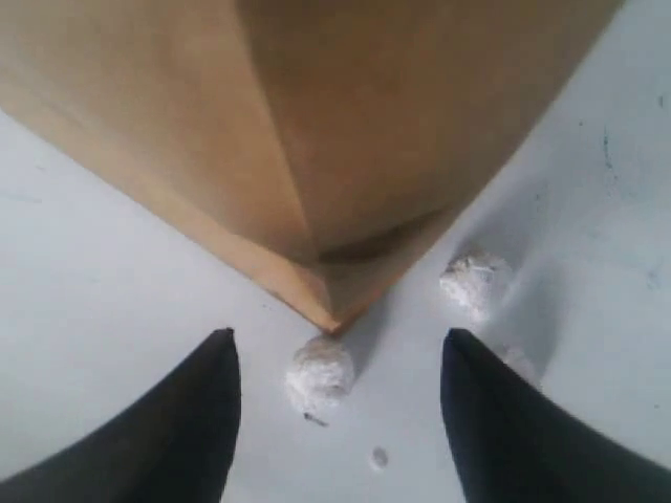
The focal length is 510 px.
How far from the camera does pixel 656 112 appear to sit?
6.65 inches

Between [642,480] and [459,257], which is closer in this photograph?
[642,480]

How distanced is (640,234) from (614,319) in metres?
0.028

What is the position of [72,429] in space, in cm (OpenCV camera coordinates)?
(-7.8, 6.0, 15.5)

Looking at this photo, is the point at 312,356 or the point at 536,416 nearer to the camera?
the point at 536,416

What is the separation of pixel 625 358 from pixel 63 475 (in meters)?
0.143

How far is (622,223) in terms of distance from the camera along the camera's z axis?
0.159m

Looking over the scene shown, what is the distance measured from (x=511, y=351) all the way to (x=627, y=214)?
0.056 meters

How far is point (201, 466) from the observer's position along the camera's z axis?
89mm

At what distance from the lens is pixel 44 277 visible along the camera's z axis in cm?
17.1

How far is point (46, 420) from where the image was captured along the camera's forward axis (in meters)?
0.157

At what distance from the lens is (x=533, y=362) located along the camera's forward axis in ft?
0.491

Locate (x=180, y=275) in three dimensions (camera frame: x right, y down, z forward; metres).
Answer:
(-0.049, 0.015, 0.167)

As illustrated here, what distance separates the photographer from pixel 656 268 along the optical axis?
0.154 metres

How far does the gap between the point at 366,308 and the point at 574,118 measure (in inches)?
3.64

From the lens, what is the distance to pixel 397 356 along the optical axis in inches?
6.03

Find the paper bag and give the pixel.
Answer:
[346, 136]

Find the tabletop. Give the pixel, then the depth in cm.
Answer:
(94, 271), 17.0 cm

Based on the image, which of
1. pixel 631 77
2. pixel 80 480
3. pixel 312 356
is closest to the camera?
pixel 80 480
